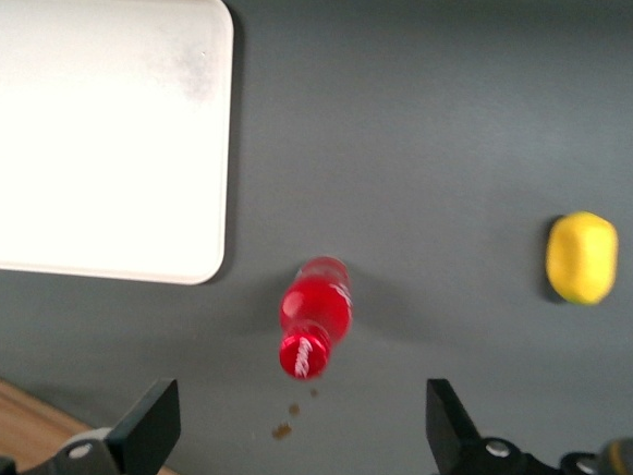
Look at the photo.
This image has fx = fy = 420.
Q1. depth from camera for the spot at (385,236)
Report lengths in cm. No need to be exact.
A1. 40cm

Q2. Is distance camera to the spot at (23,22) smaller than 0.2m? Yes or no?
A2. No

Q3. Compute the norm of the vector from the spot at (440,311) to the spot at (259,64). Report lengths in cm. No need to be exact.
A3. 29cm

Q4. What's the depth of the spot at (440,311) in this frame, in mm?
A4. 405mm

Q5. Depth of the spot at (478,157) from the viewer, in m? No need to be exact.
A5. 0.39m

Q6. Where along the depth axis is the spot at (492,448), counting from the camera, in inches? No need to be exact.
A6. 4in

